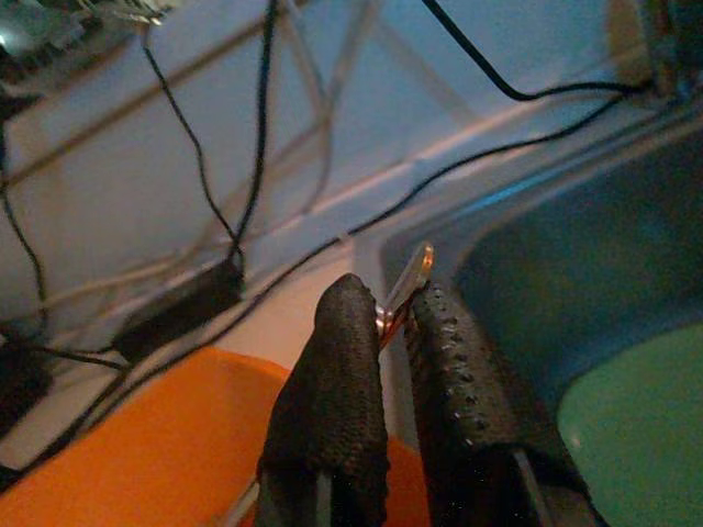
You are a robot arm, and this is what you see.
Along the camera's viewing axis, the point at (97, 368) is 47 centimetres out.
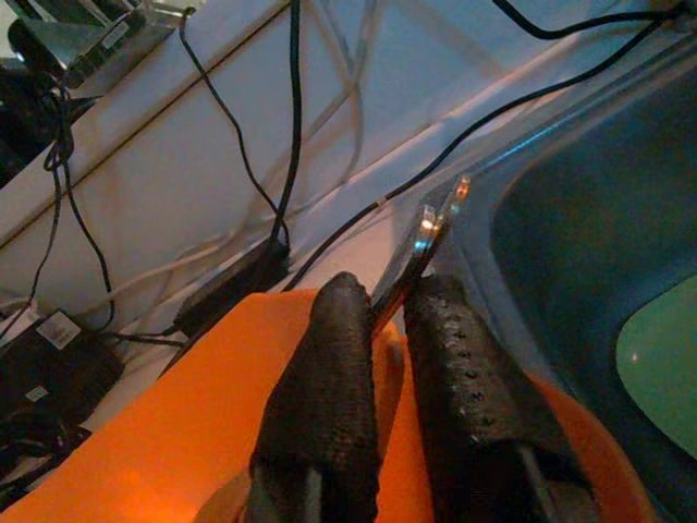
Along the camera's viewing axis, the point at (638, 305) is 34 centimetres out.
